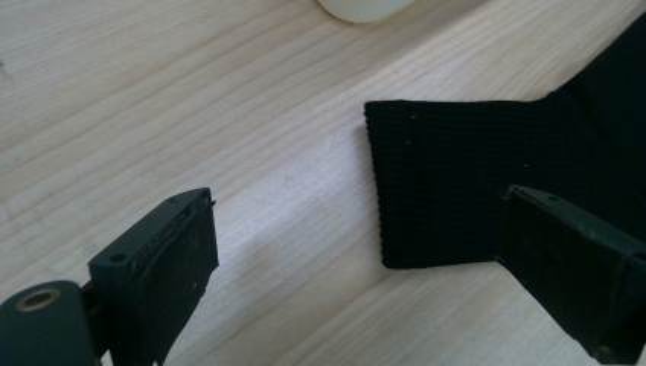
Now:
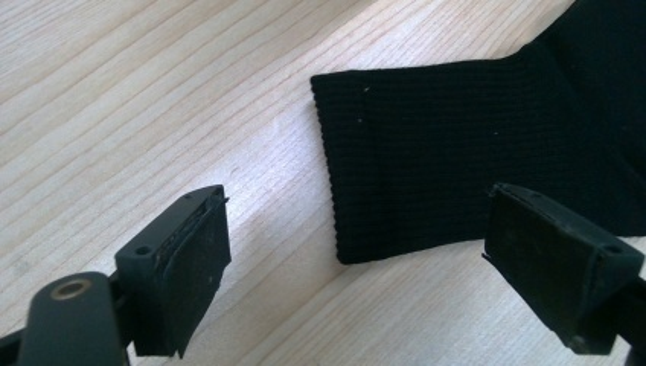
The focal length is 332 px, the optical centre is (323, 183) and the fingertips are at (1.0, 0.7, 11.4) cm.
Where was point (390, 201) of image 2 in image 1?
[432, 216]
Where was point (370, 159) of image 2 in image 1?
[415, 177]
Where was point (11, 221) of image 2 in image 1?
[86, 206]
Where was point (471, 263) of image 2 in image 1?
[501, 283]
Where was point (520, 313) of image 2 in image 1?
[548, 336]
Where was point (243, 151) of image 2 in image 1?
[297, 163]
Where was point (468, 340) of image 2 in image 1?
[498, 358]
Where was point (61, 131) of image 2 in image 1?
[140, 131]
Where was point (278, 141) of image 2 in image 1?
[329, 156]
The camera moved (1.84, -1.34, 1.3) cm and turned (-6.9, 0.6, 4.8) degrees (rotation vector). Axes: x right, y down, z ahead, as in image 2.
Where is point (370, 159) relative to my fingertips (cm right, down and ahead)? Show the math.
In image 1: (415, 177)
Lens distortion: small
Without the rotation = (415, 177) rotated by (6.9, -0.6, -4.8) degrees = (410, 129)
Disparity in x = 410 − 370 = 40 px
Pixels from centre = 410 − 323 = 87 px
Depth = (focal length × move right − pixels from centre × move ahead) / disparity = (332 × 1.84 − 87 × 1.3) / 40 = (610.88 − 113.1) / 40 = 497.78 / 40 = 12.4 cm
Right of the camera = (x − centre x) × depth / focal length = (370 − 323) × 12.4 / 332 = 1.8 cm
Down from the camera = (y − centre y) × depth / focal length = (159 − 183) × 12.4 / 332 = -0.9 cm
Offset = (right, down, depth) − fingertips = (1.8, -0.9, 12.4) − (1.0, 0.7, 11.4) = (0.8, -1.6, 1.0) cm
Between the fingers? maybe
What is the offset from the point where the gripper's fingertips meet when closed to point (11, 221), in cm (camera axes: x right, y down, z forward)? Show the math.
In image 1: (86, 206)
Lens distortion: small
Without the rotation = (86, 206) rotated by (6.9, -0.6, -4.8) degrees = (83, 186)
Disparity in x = 83 − 11 = 72 px
Pixels from centre = 83 − 323 = -240 px
Depth = (focal length × move right − pixels from centre × move ahead) / disparity = (332 × 1.84 − (-240) × 1.3) / 72 = (610.88 − (-312)) / 72 = 922.88 / 72 = 12.8 cm
Right of the camera ≈ -12.2 cm
Down from the camera ≈ 1.5 cm
Offset = (right, down, depth) − fingertips = (-12.2, 1.5, 12.8) − (1.0, 0.7, 11.4) = (-13.2, 0.8, 1.4) cm
Between the fingers? no
